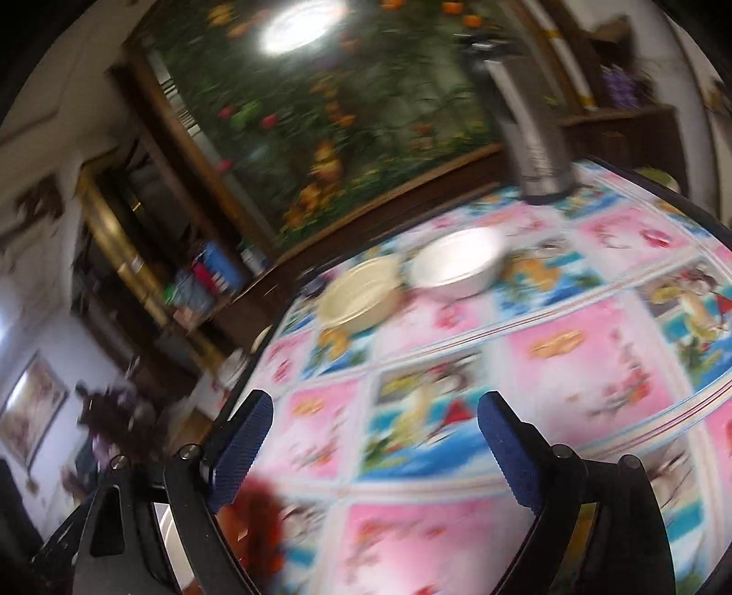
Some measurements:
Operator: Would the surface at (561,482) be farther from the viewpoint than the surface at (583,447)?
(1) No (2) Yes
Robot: (1)
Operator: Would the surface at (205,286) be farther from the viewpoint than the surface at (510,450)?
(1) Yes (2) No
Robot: (1)
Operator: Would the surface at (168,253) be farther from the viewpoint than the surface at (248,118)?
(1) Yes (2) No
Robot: (1)
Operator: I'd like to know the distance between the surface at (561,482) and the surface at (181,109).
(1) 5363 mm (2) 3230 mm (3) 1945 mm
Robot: (3)
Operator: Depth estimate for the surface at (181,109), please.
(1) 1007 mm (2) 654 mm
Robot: (1)
